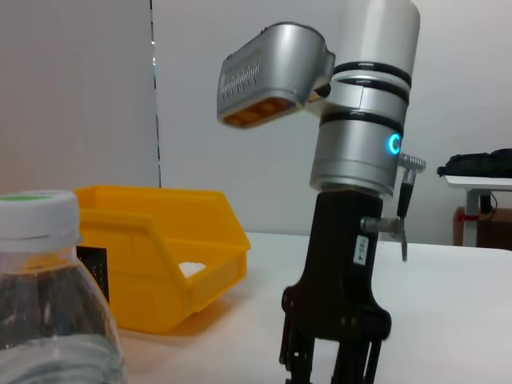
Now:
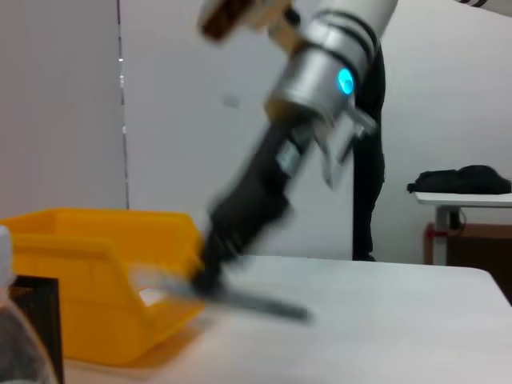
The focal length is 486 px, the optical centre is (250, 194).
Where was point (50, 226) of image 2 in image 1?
[90, 203]
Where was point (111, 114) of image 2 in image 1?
[145, 95]
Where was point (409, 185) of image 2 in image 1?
[439, 168]
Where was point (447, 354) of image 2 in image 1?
[478, 331]
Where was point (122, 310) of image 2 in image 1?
[162, 281]
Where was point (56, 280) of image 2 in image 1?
[104, 250]
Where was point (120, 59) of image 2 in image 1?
[152, 42]
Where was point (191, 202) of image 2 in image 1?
[222, 181]
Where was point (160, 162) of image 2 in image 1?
[192, 142]
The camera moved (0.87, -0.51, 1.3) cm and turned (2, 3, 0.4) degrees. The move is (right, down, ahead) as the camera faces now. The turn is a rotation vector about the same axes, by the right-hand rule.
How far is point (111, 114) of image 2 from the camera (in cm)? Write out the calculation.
In image 1: (145, 95)
Lens distortion: small
Corrected for the turn = (145, 95) rotated by (-2, -3, -0.4) degrees = (118, 112)
Shift in x = 118 - 111 = 7 px, too small to triangulate
Depth by eye ≈ 84.7 cm
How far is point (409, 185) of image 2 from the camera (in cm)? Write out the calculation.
In image 1: (439, 168)
Lens distortion: small
Corrected for the turn = (439, 168) rotated by (-2, -3, -0.4) degrees = (410, 184)
Shift in x = 410 - 409 = 1 px, too small to triangulate
Depth by eye ≈ 222.1 cm
